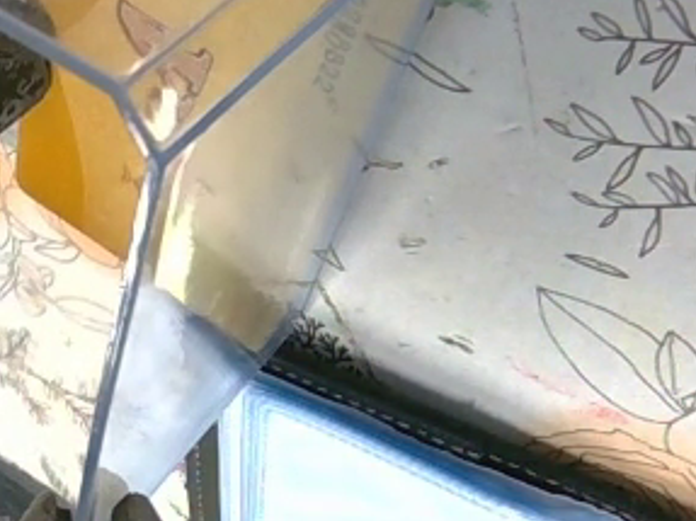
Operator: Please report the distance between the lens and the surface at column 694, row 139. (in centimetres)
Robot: 13 centimetres.
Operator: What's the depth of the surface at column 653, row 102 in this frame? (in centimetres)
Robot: 13 centimetres.
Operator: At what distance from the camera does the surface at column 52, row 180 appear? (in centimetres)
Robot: 18 centimetres.
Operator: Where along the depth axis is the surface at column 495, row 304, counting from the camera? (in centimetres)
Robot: 16 centimetres.
